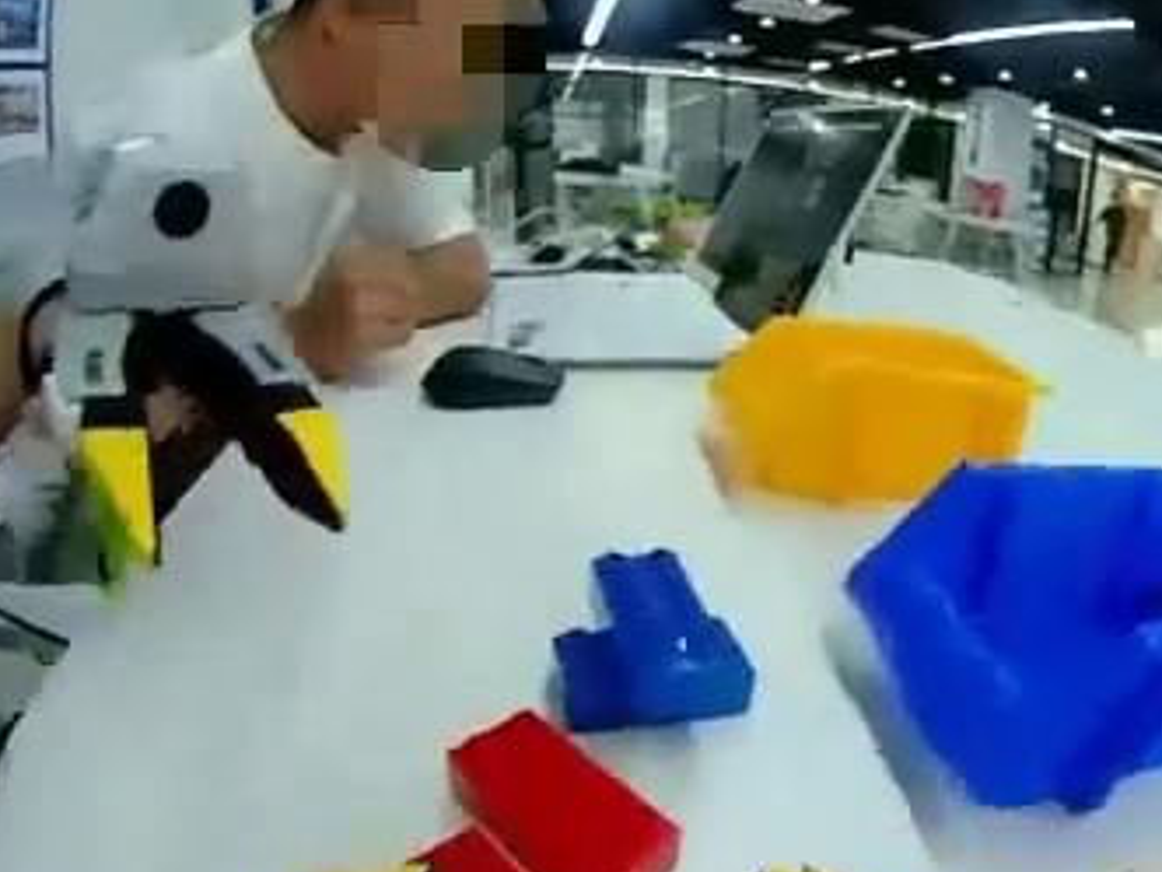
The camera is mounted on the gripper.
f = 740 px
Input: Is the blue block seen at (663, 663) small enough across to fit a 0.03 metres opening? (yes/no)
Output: No
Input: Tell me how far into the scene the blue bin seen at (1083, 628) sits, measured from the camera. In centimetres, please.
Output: 27.6 centimetres
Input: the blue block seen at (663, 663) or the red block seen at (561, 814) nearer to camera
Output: The red block
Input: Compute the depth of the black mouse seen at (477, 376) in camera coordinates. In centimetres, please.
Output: 48.8 centimetres
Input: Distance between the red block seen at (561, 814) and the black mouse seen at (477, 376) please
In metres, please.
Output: 0.360 metres
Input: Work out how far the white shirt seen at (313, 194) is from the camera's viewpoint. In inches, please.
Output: 21.6 inches
